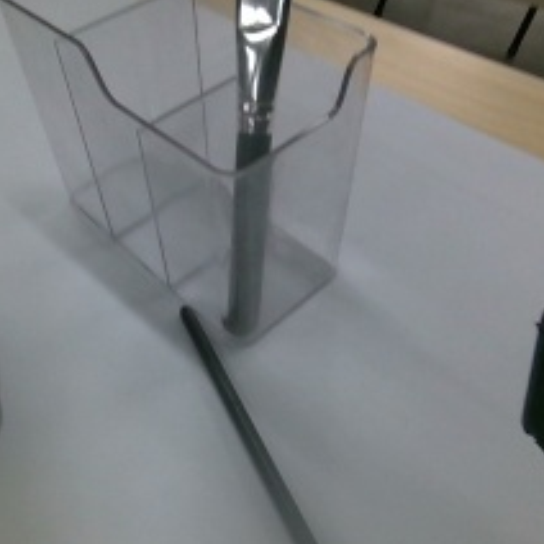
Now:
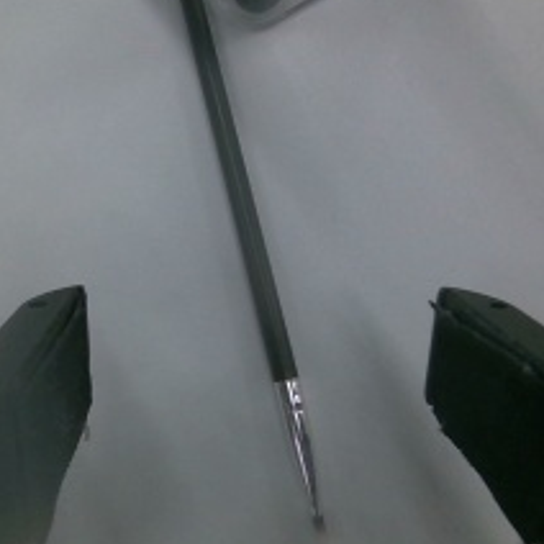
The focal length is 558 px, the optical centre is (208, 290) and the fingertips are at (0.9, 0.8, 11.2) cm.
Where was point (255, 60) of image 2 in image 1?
[249, 366]
